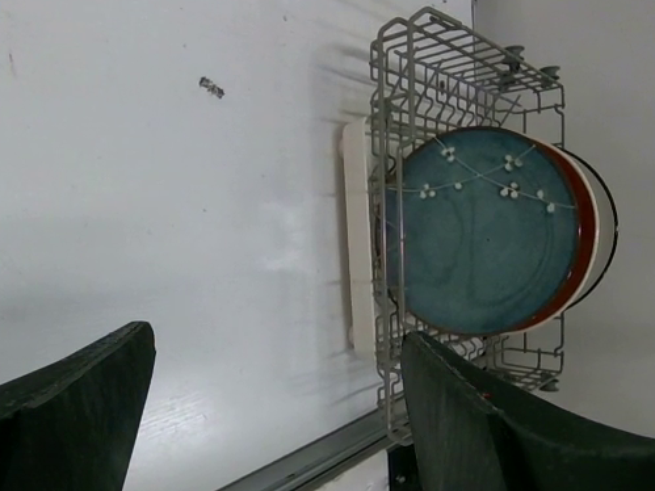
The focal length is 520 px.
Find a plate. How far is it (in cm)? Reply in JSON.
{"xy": [498, 248], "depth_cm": 54.1}
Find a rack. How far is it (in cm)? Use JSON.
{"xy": [443, 76], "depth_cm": 70.3}
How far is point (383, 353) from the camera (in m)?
0.616
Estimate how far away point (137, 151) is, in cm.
43.2
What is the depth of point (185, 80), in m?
0.463
